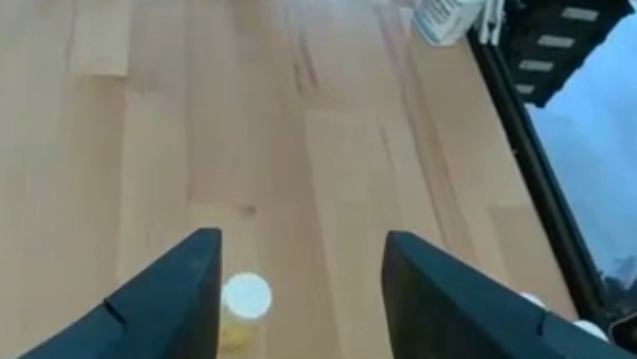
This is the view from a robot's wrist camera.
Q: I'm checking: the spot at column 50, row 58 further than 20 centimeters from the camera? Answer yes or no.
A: yes
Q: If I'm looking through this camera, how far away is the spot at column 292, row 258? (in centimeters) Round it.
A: approximately 44 centimeters
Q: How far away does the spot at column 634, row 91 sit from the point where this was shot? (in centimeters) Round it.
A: approximately 200 centimeters
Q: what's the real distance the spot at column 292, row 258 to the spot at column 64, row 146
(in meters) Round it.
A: approximately 0.18 meters
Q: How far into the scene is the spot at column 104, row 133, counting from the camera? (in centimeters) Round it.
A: approximately 44 centimeters
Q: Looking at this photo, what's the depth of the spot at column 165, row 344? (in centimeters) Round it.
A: approximately 6 centimeters
